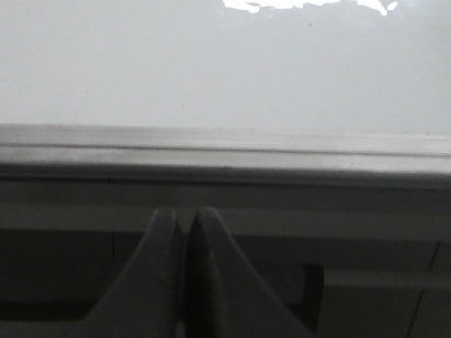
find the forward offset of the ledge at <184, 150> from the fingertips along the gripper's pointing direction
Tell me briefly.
12.5 centimetres ahead.
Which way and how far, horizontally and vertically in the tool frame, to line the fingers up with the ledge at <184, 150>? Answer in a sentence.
To line the gripper up with the ledge at <184, 150> in its own frame, it should move 0.2 centimetres to the right and 3.9 centimetres down.
